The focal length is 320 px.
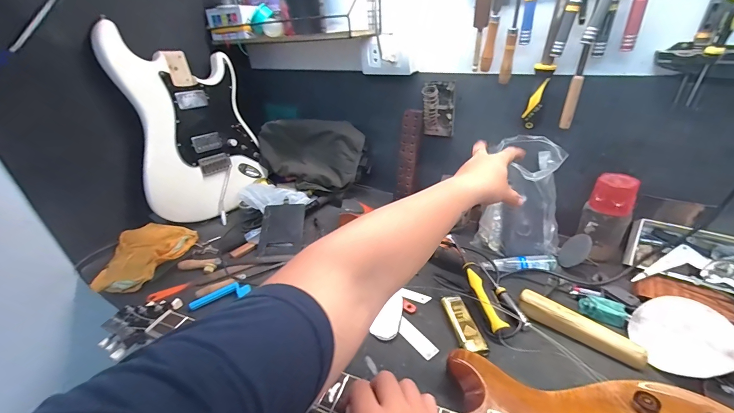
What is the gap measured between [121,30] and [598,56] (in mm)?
871

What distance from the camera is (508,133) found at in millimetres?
648

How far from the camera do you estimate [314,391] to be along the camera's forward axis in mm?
249

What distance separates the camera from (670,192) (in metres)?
0.585

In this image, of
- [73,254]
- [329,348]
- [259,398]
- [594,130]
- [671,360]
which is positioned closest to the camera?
[259,398]

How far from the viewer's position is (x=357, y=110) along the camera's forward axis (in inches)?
39.59

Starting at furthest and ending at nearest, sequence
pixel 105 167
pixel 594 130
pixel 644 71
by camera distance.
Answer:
1. pixel 105 167
2. pixel 594 130
3. pixel 644 71

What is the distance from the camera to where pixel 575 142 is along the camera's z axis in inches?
23.45

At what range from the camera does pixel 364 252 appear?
0.323 metres

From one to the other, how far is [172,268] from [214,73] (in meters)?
0.503

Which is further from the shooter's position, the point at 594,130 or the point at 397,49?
the point at 397,49

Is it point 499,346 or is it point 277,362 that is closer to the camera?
point 277,362

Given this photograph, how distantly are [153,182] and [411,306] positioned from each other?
63.4 centimetres

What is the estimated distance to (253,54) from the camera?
2.672 feet

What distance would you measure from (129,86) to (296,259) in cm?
60.2

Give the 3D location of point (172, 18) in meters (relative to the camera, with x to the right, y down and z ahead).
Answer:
(-0.452, -0.437, 0.743)

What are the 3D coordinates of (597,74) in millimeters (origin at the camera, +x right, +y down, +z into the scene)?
(385, -221, 533)

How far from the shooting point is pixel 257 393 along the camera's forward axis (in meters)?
0.206

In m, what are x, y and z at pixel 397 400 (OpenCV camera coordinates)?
(0.032, 0.201, 0.330)

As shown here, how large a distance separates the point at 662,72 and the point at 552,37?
174 mm

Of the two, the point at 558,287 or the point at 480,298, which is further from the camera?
the point at 558,287

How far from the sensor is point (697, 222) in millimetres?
557

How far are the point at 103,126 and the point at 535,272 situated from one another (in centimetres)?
79.5
